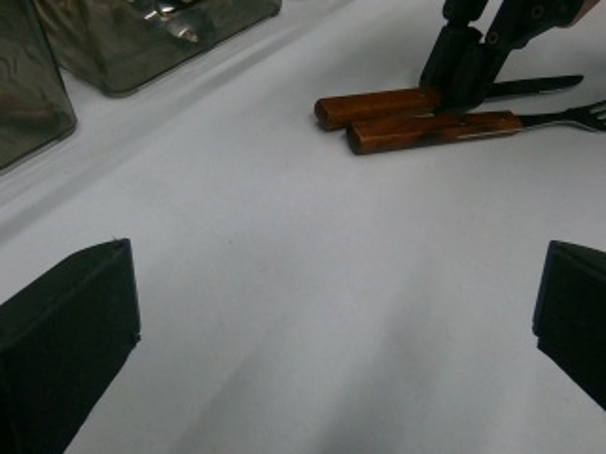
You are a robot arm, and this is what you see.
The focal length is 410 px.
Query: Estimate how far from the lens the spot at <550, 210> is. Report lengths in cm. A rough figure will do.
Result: 20 cm
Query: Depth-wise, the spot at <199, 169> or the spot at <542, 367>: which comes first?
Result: The spot at <542, 367>
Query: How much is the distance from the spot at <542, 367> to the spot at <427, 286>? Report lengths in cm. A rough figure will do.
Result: 5 cm
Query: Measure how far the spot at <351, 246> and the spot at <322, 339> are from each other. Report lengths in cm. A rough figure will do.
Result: 4 cm
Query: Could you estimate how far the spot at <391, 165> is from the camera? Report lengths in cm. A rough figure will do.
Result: 20 cm
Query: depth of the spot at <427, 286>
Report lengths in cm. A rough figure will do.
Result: 16 cm
